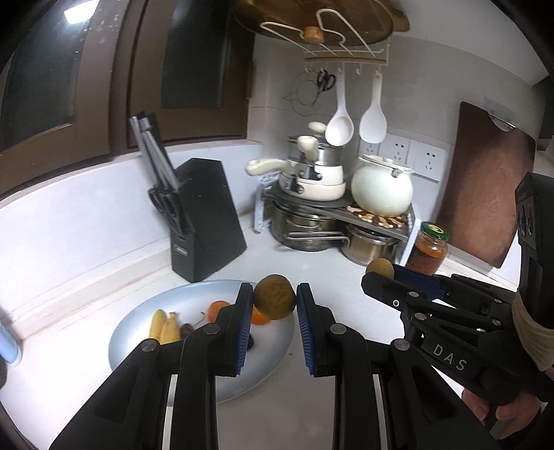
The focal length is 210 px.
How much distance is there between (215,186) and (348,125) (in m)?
0.341

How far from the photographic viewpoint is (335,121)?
456 millimetres

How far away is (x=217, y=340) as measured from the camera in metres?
0.068

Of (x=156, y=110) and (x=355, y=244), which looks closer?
(x=156, y=110)

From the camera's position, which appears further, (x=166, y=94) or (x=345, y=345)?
(x=166, y=94)

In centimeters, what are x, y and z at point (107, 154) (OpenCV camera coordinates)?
(-31.6, -15.1, 28.9)

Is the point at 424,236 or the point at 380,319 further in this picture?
the point at 424,236

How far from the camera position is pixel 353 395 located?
0.137ft

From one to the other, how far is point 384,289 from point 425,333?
0.060m

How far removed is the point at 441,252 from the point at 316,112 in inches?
18.81

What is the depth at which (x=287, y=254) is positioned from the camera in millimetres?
537

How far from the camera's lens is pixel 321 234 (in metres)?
0.504

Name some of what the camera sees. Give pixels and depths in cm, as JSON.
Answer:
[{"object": "small round brown-green fruit", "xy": [275, 297], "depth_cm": 10.8}, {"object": "pale blue plate", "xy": [139, 332], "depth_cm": 27.1}]

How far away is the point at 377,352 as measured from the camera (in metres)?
0.061

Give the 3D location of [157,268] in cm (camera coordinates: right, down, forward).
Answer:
(-26.2, 7.6, 42.4)

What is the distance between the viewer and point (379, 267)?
153 mm

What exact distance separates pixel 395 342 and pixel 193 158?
16.99 inches

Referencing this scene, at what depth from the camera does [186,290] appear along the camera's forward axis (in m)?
0.360
